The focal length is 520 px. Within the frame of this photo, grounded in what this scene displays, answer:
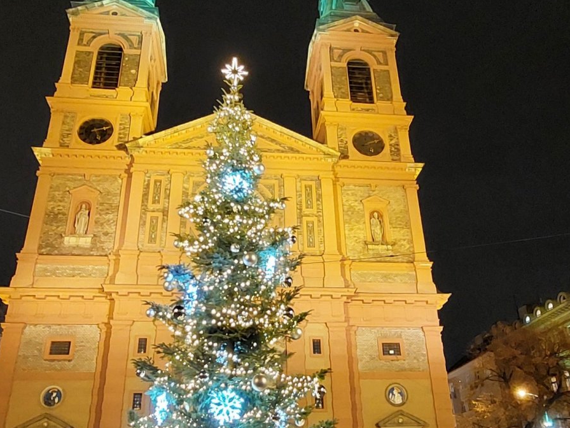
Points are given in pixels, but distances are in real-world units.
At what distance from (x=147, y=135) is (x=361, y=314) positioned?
13833 millimetres

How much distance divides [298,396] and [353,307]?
1526 cm

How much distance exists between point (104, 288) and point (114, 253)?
2.10 meters

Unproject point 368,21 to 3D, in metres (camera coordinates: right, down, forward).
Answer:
(5.24, -12.05, 34.11)

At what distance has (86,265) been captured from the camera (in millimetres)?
23791

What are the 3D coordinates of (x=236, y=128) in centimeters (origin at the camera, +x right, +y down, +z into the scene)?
(-110, -188, 1177)

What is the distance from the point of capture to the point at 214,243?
32.8 ft

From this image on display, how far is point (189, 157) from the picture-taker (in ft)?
87.9

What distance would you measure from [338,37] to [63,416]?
26372mm

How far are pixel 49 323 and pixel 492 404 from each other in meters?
25.1

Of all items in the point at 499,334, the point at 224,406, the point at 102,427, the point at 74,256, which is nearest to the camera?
the point at 224,406

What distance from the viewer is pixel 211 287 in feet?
31.2

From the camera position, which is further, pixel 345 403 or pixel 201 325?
pixel 345 403

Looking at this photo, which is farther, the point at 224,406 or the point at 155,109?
the point at 155,109

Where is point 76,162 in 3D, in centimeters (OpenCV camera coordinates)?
(-1054, -257, 2641)

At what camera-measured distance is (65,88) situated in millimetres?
28785

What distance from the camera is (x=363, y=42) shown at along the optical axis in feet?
110

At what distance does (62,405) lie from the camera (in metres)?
20.8

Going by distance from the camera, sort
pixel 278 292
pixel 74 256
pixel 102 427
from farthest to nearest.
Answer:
pixel 74 256 → pixel 102 427 → pixel 278 292

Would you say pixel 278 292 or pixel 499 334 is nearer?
pixel 278 292

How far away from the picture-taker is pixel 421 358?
23150mm

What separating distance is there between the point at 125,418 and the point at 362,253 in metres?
13.1

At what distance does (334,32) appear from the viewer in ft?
111
